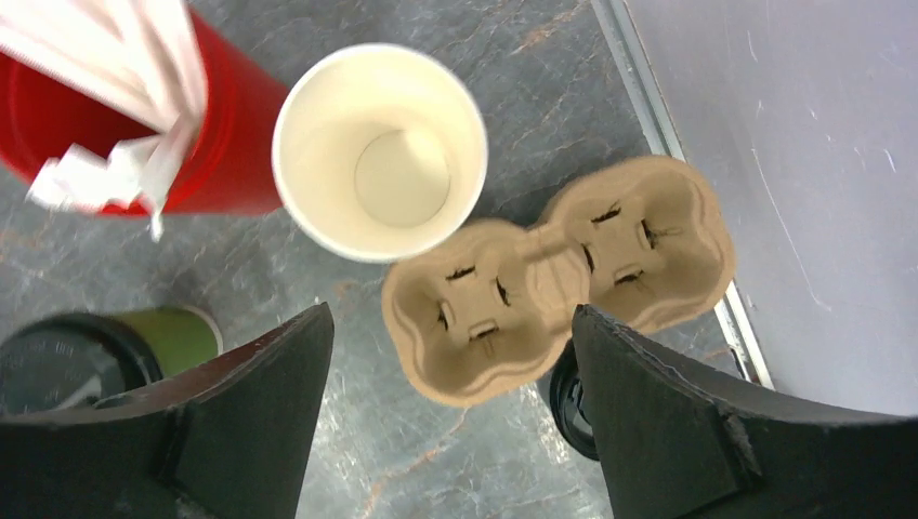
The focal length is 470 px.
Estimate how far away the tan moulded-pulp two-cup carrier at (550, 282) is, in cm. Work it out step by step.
Physical size ≈ 21.3 cm
Edge pixels: (395, 344), (720, 215)
Apparent size = sqrt((720 - 395)^2 + (344 - 215)^2) = 350 px
Distance = focal length * physical size / apparent size = 470 * 21.3 / 350 = 28.6 cm
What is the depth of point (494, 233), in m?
0.282
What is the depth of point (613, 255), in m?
0.325
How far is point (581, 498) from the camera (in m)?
0.377
